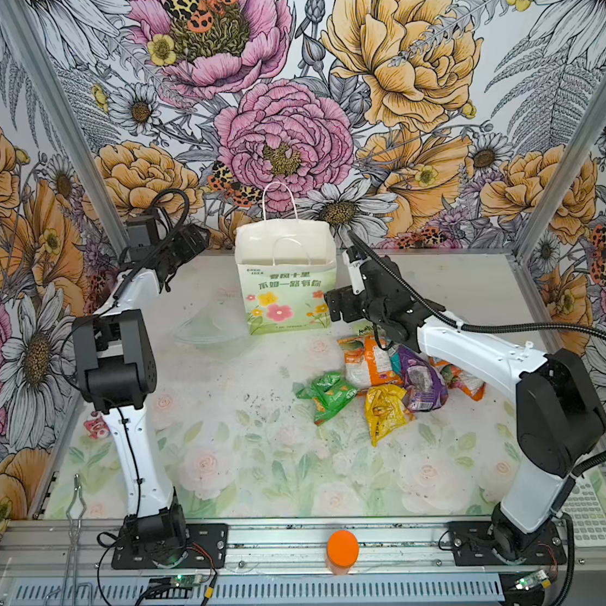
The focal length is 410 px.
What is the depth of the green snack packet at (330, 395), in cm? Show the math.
Physical size ≈ 9.2 cm
Edge pixels: (318, 378), (341, 412)
Apparent size = √((341 - 318)² + (412 - 378)²) = 41 px
Depth = focal length × physical size / apparent size = 410 × 9.2 / 41 = 92.0 cm
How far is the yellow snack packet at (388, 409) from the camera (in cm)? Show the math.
Physical size ≈ 9.9 cm
Edge pixels: (382, 385), (393, 433)
Apparent size = √((393 - 382)² + (433 - 385)²) = 49 px
Depth = focal length × physical size / apparent size = 410 × 9.9 / 49 = 82.8 cm
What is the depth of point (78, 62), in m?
0.86
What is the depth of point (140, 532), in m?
0.65
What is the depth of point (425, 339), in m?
0.63
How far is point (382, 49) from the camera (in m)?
0.86
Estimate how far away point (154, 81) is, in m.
0.90
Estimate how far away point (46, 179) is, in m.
0.90
